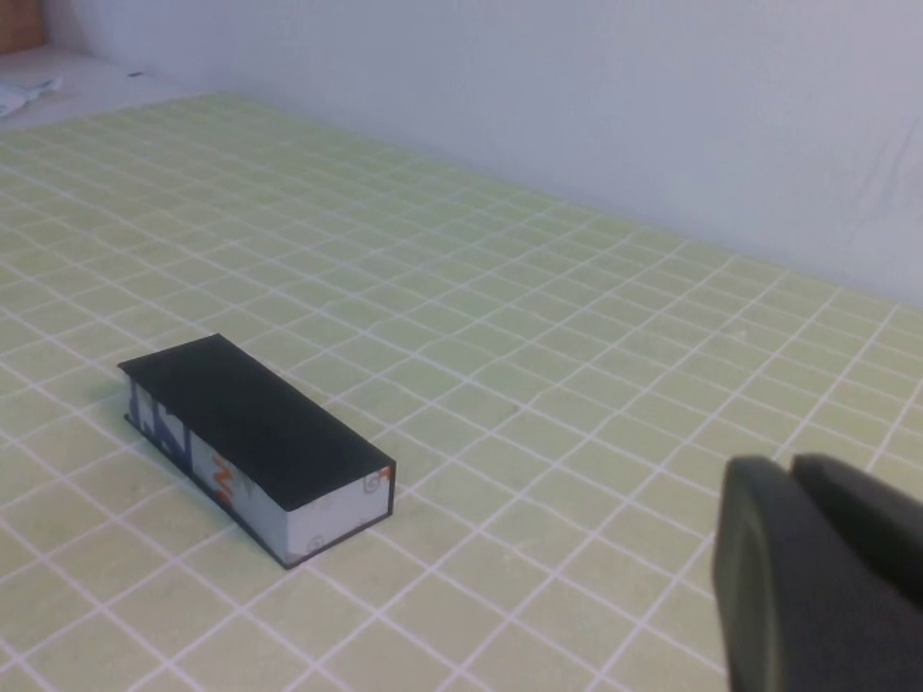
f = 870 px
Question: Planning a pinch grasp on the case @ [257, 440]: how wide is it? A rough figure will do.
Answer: 73 mm.

